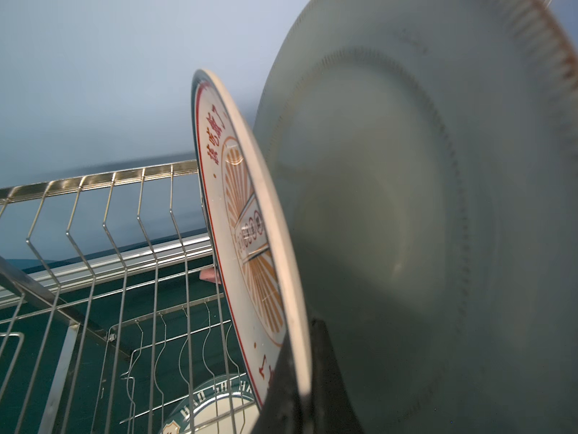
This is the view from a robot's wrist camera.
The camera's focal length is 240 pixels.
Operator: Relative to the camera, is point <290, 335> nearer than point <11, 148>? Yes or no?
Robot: Yes.
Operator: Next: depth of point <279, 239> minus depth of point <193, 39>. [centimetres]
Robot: -20.6
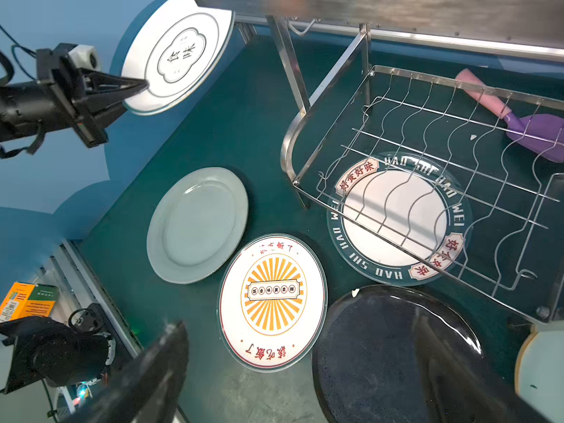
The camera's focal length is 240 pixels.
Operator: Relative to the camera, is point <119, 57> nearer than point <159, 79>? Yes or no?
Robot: No.
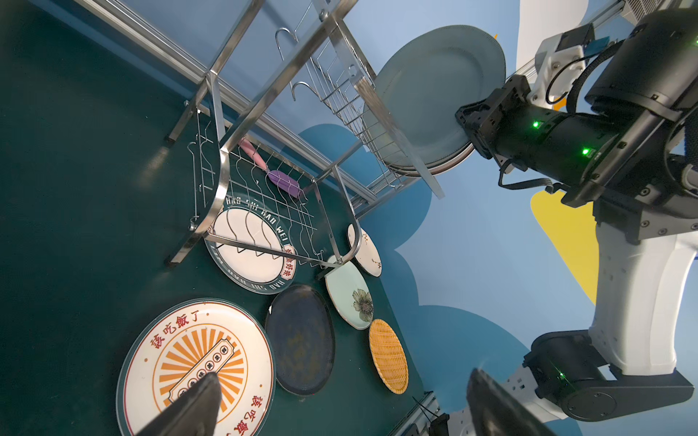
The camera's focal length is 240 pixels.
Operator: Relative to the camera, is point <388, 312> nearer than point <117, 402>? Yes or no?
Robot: No.
